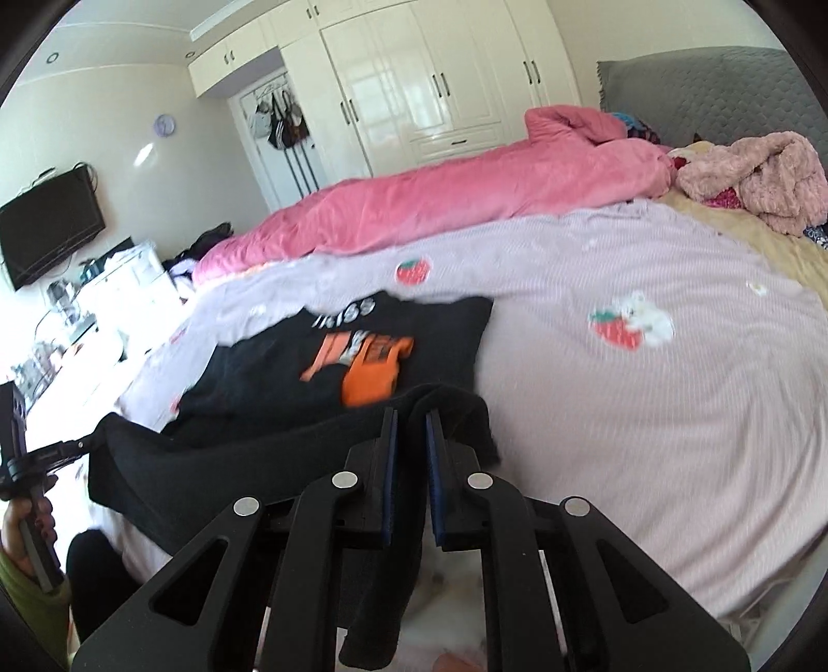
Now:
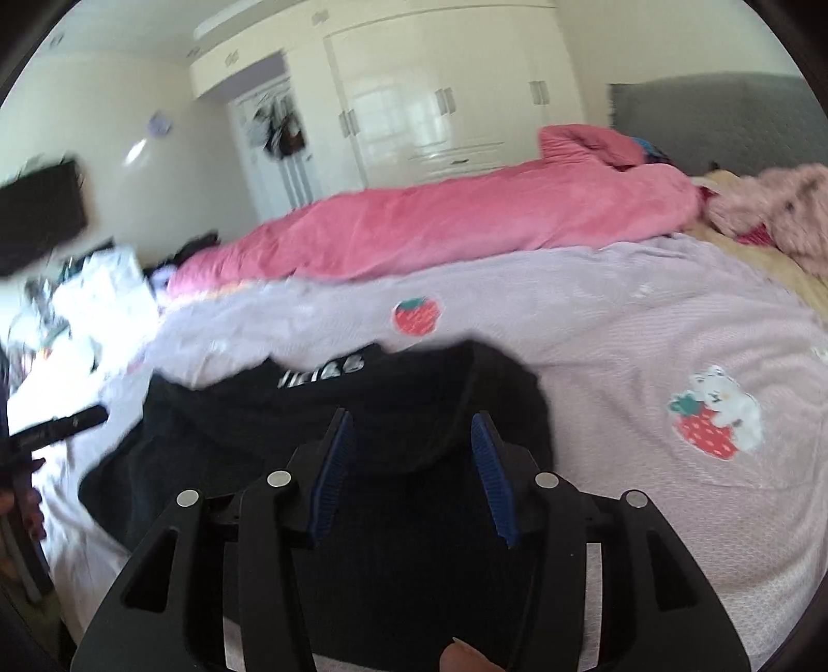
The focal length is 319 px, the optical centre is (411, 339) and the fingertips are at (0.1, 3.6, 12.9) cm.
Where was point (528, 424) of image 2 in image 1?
[479, 335]
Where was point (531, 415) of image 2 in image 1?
[483, 329]
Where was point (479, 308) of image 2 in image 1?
[458, 262]
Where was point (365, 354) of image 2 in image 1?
[376, 298]
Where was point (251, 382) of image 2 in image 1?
[293, 324]
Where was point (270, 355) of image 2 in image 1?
[304, 307]
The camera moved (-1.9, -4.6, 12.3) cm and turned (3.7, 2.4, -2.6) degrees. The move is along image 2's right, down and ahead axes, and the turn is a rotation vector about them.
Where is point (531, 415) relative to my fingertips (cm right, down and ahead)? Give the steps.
In image 1: (483, 329)
Lens distortion: too large to triangulate
Depth ≈ 18.7 cm
Right of the camera ≈ 7.6 cm
Down from the camera ≈ 4.8 cm
Offset = (right, down, depth) - fingertips = (7.6, 4.8, 18.7) - (0.1, 3.6, 12.9) = (7.5, 1.2, 5.8) cm
Between the fingers? no
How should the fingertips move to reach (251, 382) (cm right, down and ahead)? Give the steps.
In image 1: (293, 324)
Lens distortion: too large to triangulate
Depth ≈ 31.1 cm
Right of the camera ≈ -17.3 cm
Down from the camera ≈ 4.6 cm
Offset = (right, down, depth) - fingertips = (-17.3, 4.6, 31.1) - (0.1, 3.6, 12.9) = (-17.4, 1.0, 18.2) cm
Between the fingers? no
